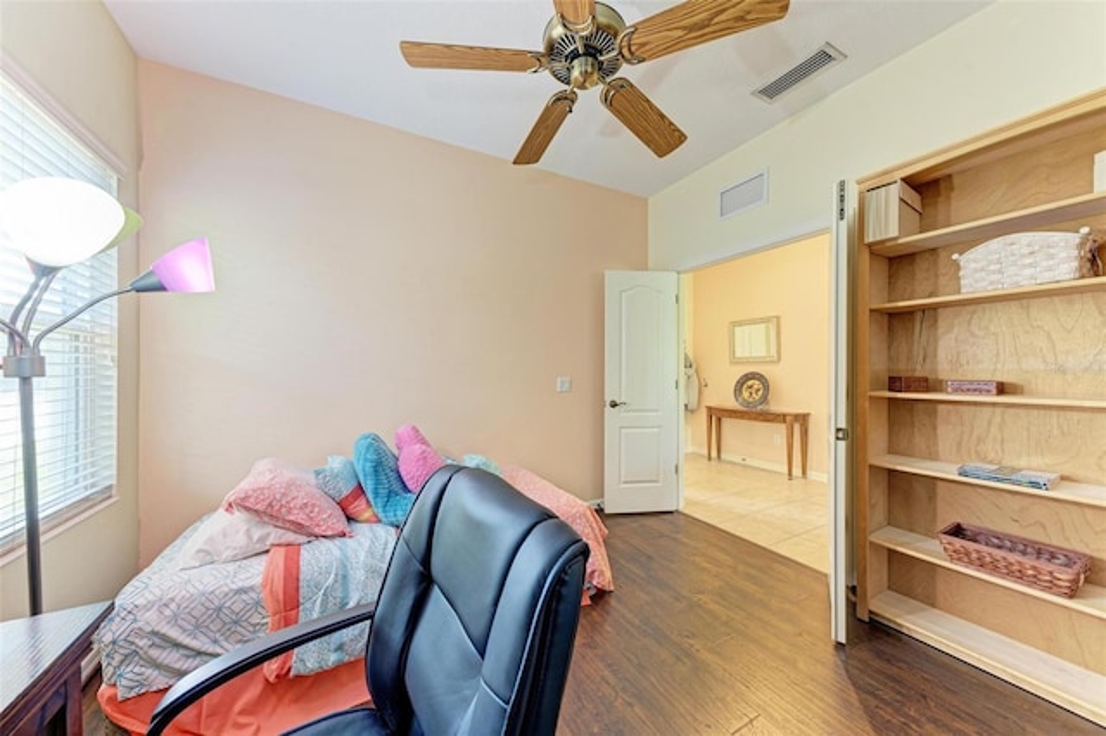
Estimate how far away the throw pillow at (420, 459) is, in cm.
217.0
